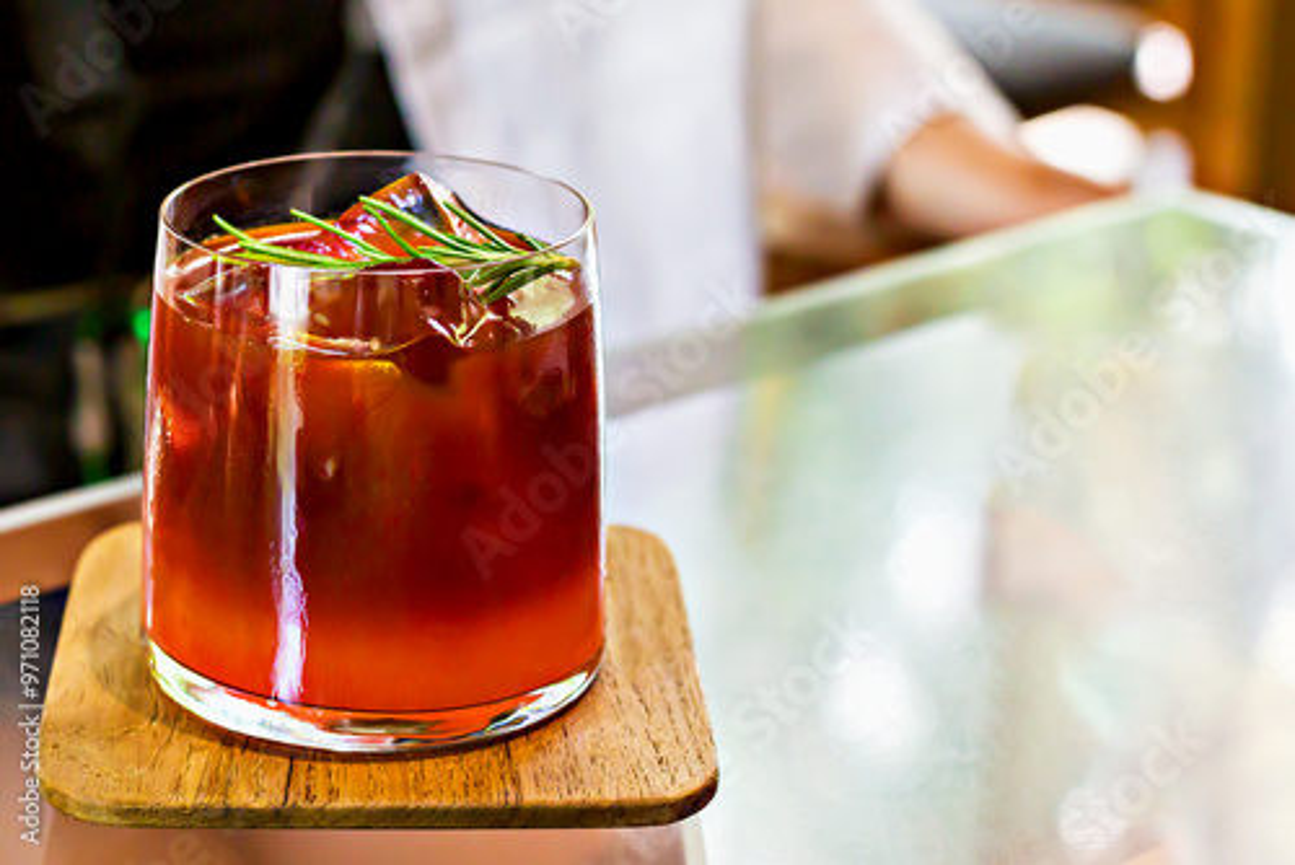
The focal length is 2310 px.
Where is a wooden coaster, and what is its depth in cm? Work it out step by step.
Pixel: (415, 788)
Edges: (42, 731), (705, 731)
Apparent size = 705 − 42 = 663 px
Actual size ≈ 11.4 cm
Depth = focal length × actual size / apparent size = 2310 × 11.4 / 663 = 39.7 cm
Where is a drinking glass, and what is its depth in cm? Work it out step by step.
Pixel: (371, 470)
Edges: (356, 154), (387, 749)
Apparent size = √((387 − 356)² + (749 − 154)²) = 596 px
Actual size ≈ 10.2 cm
Depth = focal length × actual size / apparent size = 2310 × 10.2 / 596 = 39.5 cm
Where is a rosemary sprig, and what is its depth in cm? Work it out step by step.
Pixel: (449, 249)
Edges: (216, 224), (578, 265)
Apparent size = √((578 − 216)² + (265 − 224)²) = 364 px
Actual size ≈ 6.1 cm
Depth = focal length × actual size / apparent size = 2310 × 6.1 / 364 = 38.7 cm
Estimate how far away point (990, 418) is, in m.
0.561
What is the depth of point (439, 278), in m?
0.377
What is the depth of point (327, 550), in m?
0.388
